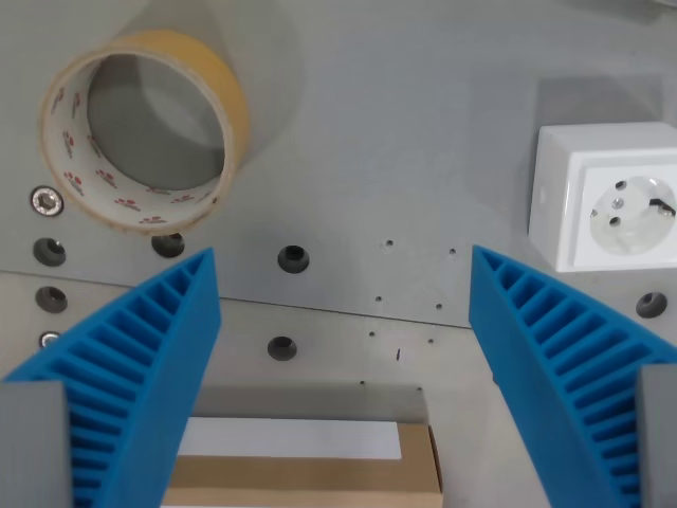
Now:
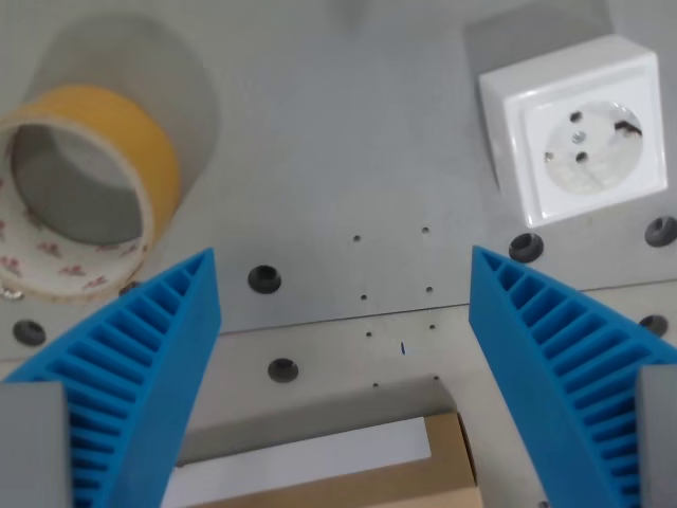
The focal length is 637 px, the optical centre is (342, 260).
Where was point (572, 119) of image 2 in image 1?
[617, 186]
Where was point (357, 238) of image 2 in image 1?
[389, 243]
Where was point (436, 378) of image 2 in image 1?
[419, 389]
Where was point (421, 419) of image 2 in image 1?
[394, 424]
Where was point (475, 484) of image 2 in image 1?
[440, 491]
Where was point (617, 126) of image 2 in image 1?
[652, 202]
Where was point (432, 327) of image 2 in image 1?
[430, 341]
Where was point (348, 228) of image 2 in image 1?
[385, 231]
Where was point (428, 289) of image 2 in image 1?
[438, 306]
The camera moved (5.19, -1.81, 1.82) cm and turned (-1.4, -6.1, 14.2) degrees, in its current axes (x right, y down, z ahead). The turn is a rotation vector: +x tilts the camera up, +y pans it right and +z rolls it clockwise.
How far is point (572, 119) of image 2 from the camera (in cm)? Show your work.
Same point in image 1: (617, 186)
Lens distortion: small
With the camera's turn undone = (617, 186) rotated by (1.4, 6.1, -14.2) degrees = (672, 88)
Parallax in x = 672 - 572 = 100 px
Pixels from centre = 672 - 342 = 330 px
Depth = (focal length * move right - pixels from centre * move ahead) / parallax = (637 * 5.19 - 330 * 1.82) / 100 = (3306.03 - 600.6) / 100 = 2705.43 / 100 = 27.1 cm
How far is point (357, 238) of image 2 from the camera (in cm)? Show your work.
Same point in image 1: (389, 243)
Lens distortion: small
With the camera's turn undone = (389, 243) rotated by (1.4, 6.1, -14.2) degrees = (450, 208)
Parallax in x = 450 - 357 = 93 px
Pixels from centre = 450 - 342 = 108 px
Depth = (focal length * move right - pixels from centre * move ahead) / parallax = (637 * 5.19 - 108 * 1.82) / 93 = (3306.03 - 196.56) / 93 = 3109.47 / 93 = 33.4 cm
